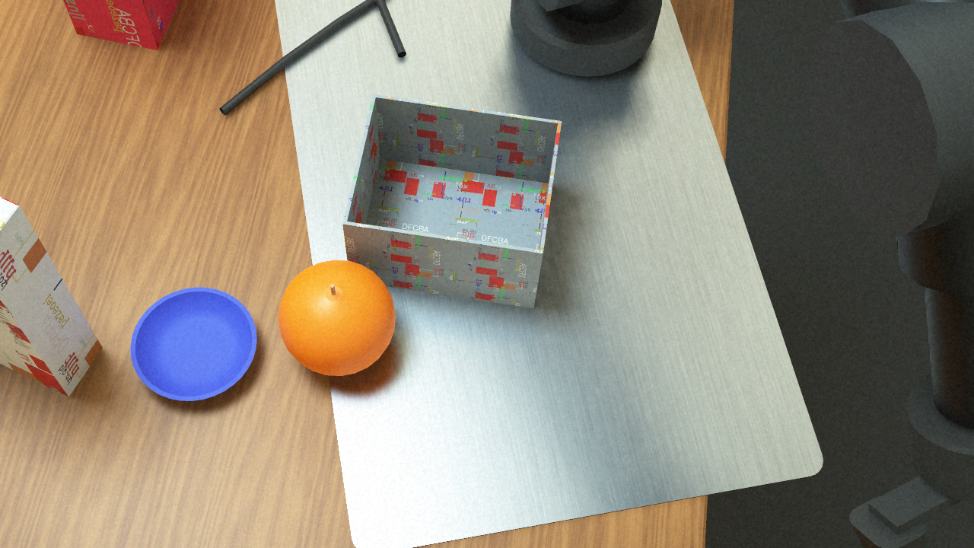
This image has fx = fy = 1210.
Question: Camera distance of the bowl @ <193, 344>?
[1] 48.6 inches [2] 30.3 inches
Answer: [2]

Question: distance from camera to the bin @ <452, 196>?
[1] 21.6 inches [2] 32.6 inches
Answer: [2]

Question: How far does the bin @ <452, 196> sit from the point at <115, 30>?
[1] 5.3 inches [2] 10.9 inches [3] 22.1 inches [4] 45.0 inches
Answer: [2]

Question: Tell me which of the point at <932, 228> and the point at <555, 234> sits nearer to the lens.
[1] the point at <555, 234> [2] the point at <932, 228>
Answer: [2]

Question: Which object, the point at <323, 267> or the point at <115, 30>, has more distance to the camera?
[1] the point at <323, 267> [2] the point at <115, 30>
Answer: [2]

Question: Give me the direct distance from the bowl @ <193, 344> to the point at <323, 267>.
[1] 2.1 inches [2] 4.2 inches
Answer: [2]

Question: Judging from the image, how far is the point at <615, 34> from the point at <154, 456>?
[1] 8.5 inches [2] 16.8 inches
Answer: [2]

